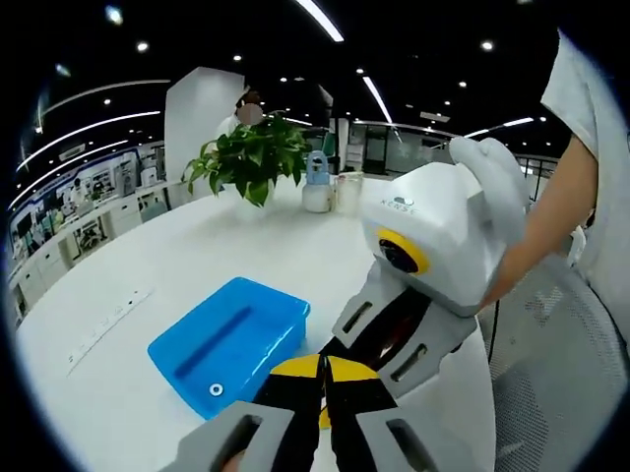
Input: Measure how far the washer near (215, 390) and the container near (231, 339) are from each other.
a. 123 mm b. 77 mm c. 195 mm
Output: b. 77 mm
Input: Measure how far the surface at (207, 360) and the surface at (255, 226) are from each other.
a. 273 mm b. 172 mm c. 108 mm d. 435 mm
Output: d. 435 mm
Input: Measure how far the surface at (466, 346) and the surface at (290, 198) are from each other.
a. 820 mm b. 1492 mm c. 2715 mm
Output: a. 820 mm
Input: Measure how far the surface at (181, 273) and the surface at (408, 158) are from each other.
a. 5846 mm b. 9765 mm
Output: a. 5846 mm
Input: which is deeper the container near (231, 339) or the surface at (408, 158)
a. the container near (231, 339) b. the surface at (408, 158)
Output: b. the surface at (408, 158)
